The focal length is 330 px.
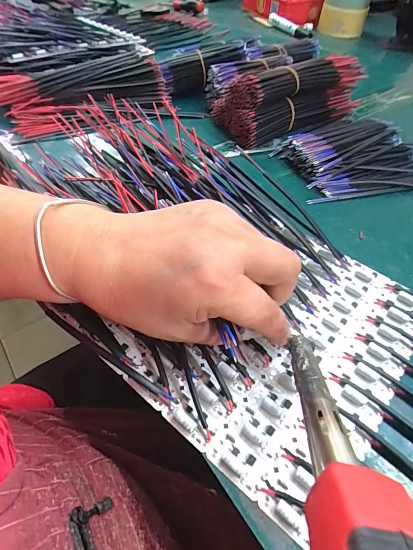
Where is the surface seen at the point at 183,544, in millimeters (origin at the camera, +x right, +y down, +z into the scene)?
(-17, 199, 243)

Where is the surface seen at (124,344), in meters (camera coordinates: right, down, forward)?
(-0.058, 0.049, 0.230)

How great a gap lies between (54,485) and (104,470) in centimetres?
5.3

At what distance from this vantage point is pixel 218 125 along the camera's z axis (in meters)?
0.430

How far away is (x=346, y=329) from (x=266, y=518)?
0.434 ft

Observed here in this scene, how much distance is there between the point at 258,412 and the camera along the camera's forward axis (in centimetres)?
20.1

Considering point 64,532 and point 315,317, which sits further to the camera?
point 315,317

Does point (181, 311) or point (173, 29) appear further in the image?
point (173, 29)

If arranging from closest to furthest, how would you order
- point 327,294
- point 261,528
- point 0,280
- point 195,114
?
1. point 261,528
2. point 0,280
3. point 327,294
4. point 195,114

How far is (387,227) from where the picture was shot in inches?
12.57

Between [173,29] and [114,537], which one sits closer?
[114,537]

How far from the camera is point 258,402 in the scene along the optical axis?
0.206 meters

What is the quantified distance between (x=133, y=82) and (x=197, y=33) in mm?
338

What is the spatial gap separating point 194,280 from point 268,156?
0.931 ft

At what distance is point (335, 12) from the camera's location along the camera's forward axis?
67.5cm

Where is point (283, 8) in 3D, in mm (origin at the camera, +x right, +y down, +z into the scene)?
(165, -573, 707)

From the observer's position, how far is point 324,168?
0.351 m

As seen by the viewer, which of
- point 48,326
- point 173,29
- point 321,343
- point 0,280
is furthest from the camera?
point 48,326

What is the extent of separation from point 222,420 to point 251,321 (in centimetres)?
6.7

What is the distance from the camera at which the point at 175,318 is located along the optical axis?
17.7cm

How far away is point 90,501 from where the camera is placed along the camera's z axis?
204 millimetres

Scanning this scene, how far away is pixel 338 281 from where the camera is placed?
0.271 m

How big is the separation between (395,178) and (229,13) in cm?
69.4
